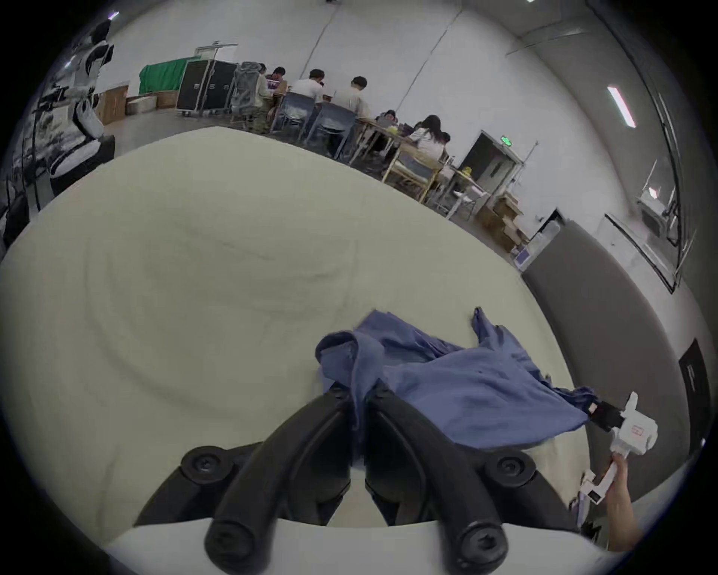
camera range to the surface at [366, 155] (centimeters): 354
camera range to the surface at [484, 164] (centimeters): 491
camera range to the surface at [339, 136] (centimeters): 229
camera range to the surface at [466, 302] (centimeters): 50
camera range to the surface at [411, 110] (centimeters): 384
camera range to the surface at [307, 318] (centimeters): 28
